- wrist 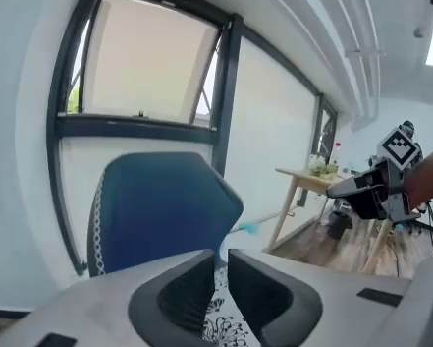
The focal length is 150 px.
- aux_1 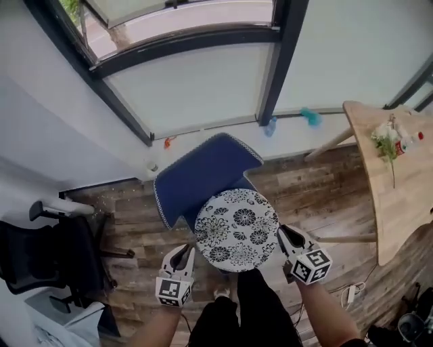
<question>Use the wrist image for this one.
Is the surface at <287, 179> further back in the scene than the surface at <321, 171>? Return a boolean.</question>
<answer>true</answer>
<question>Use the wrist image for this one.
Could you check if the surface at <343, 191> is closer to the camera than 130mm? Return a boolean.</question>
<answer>false</answer>
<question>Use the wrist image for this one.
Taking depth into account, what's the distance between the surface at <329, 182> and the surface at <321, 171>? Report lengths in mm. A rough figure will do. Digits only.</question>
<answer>95</answer>
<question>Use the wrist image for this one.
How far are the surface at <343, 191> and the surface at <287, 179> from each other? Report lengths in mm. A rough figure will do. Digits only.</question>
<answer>1510</answer>
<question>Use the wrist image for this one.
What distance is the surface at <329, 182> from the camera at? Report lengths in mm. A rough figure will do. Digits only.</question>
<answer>609</answer>
